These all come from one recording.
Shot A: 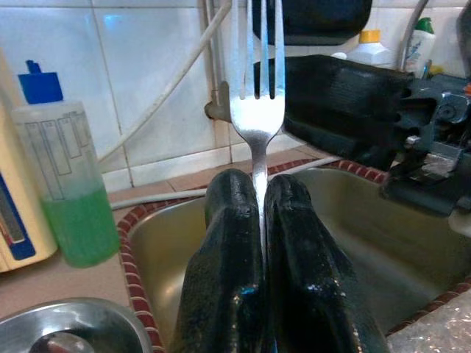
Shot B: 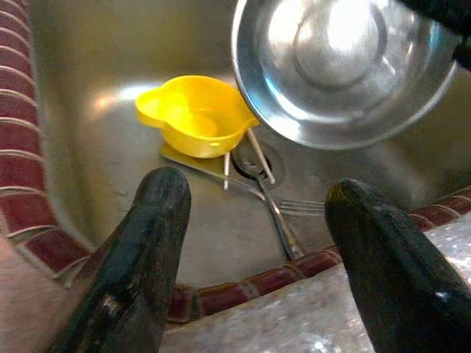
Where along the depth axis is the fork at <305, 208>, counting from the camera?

About 34.3 cm

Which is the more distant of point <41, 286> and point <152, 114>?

Point <152, 114>

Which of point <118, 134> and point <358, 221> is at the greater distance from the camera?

Point <118, 134>

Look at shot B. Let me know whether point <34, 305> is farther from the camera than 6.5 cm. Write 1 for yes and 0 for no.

1

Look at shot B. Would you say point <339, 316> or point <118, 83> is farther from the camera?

Point <118, 83>

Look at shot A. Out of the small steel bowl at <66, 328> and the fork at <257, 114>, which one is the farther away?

The small steel bowl

